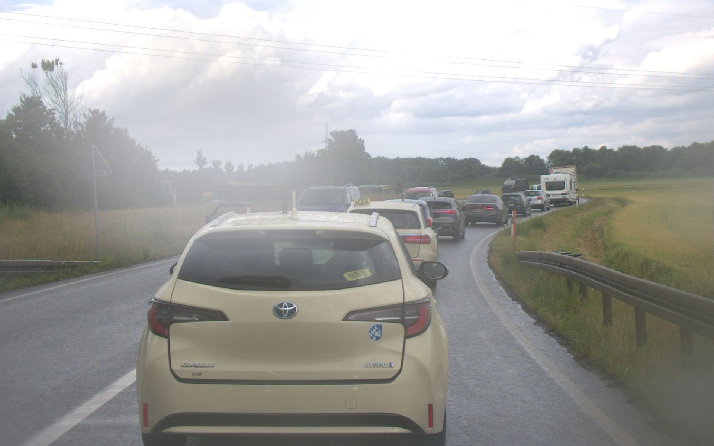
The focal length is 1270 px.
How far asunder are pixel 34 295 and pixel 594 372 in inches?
431

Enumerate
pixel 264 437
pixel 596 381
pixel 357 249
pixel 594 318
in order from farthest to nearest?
pixel 594 318 > pixel 596 381 > pixel 357 249 > pixel 264 437

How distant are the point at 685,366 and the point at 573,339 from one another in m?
2.89

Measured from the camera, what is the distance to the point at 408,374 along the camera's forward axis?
253 inches

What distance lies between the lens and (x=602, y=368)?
11.6m

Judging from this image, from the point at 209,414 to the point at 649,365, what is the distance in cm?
564

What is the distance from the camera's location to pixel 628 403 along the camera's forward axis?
10.0 meters

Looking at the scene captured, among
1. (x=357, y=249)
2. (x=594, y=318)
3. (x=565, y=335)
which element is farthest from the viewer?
(x=594, y=318)

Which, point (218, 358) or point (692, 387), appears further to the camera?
point (692, 387)

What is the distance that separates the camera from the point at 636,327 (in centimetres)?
1327

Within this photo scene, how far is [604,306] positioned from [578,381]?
5.30 metres

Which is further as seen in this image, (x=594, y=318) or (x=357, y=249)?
(x=594, y=318)

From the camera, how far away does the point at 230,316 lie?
641 cm

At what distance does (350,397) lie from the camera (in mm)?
6343

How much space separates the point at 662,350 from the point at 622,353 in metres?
0.91

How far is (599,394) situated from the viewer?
10.3 m

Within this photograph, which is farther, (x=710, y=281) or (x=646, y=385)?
(x=710, y=281)

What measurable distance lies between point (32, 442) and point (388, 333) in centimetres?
283

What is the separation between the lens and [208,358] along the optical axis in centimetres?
644

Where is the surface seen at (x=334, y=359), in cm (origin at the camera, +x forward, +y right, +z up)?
(648, -10, -71)

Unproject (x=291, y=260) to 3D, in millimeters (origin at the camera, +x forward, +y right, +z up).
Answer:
(7057, -348, -233)

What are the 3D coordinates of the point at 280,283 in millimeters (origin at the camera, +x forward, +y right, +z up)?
(7213, -417, -366)

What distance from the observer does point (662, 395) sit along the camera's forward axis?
9.46 metres
